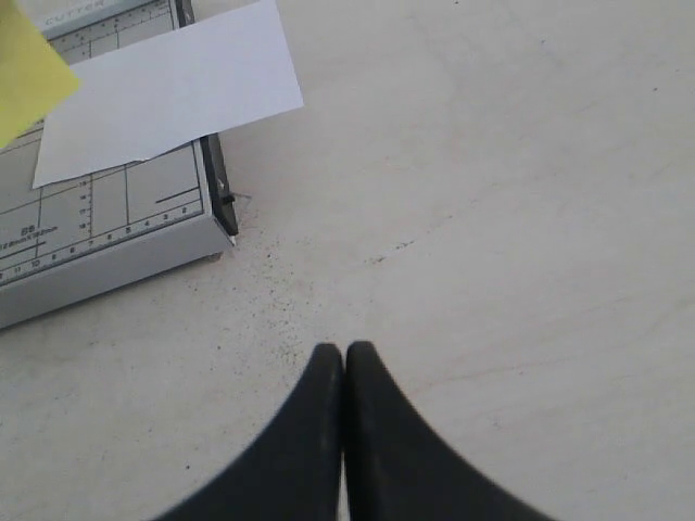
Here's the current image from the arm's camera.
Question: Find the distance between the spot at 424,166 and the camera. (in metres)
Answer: ~0.30 metres

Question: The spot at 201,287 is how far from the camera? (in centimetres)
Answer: ~29 centimetres

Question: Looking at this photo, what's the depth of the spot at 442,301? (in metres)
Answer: ~0.26 metres

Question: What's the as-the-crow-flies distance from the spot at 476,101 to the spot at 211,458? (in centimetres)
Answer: ~24 centimetres

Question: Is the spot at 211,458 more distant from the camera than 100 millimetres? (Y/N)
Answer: Y

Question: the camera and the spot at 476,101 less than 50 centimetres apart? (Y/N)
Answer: Y

